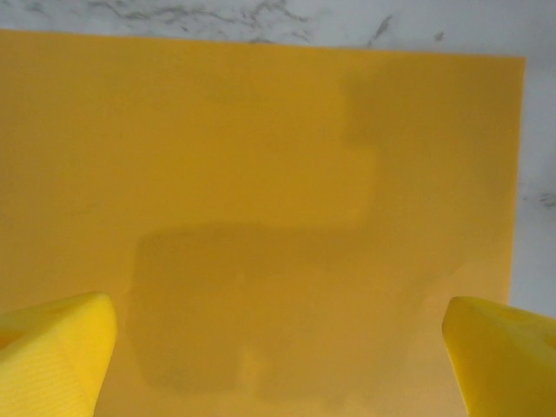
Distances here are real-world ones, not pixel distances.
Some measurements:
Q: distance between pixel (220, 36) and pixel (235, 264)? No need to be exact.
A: 82mm
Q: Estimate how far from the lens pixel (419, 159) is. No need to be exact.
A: 132mm
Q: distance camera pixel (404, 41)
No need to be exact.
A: 127mm
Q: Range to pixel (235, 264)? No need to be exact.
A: 126mm
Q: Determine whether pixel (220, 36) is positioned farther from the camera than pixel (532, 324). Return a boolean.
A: True
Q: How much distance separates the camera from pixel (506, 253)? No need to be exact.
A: 140mm
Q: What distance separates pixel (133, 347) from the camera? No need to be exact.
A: 123mm
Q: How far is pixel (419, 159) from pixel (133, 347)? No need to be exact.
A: 129mm
